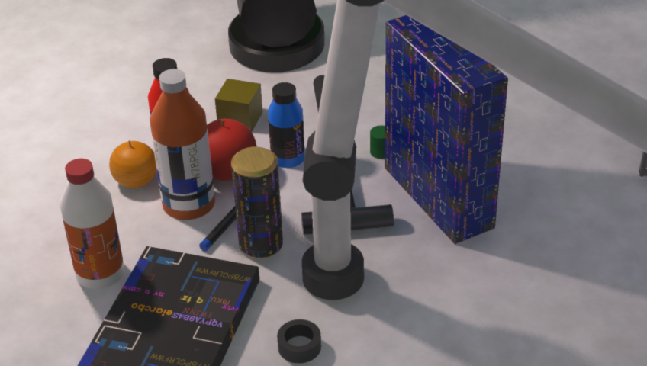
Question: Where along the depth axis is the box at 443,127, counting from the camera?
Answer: About 1.4 metres

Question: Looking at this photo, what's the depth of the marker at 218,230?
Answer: About 1.5 metres

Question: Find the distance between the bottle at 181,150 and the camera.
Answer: About 1.4 metres

